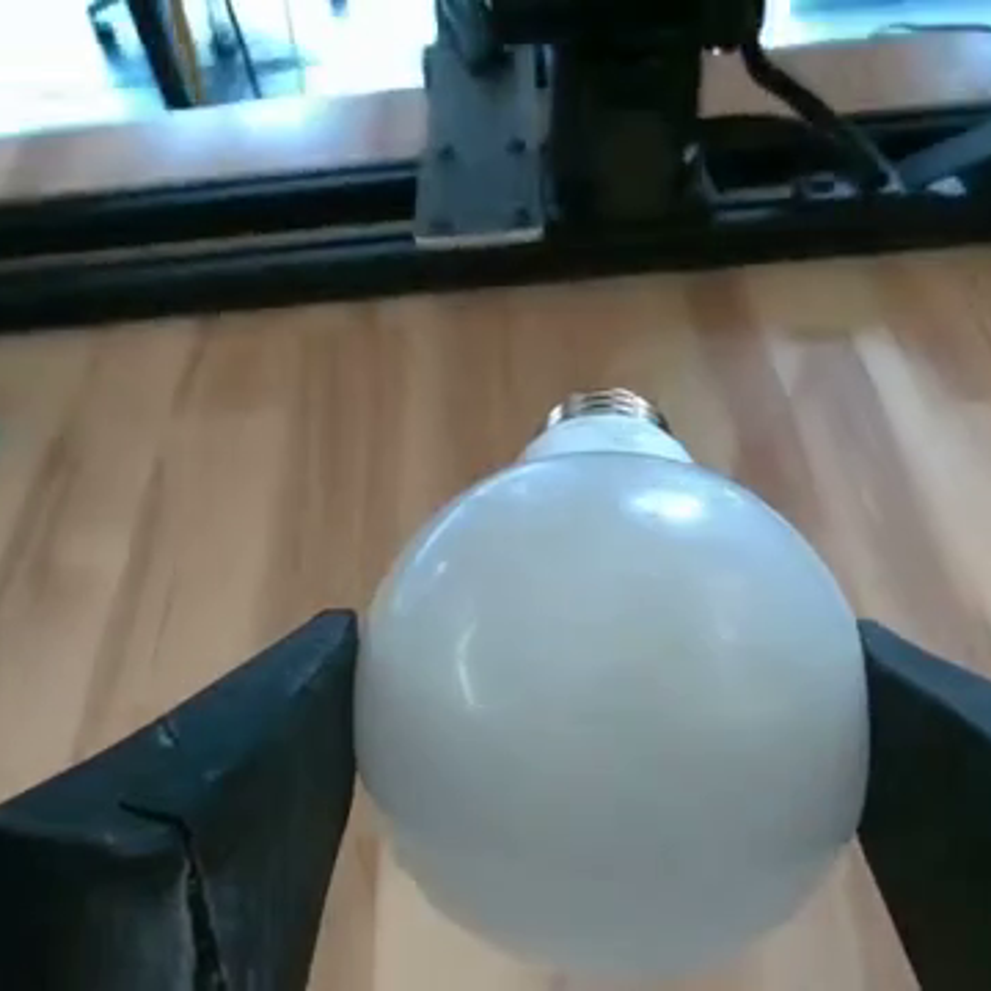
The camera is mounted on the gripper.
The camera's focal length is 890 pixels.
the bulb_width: 5.4 cm
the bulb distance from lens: 8.4 cm
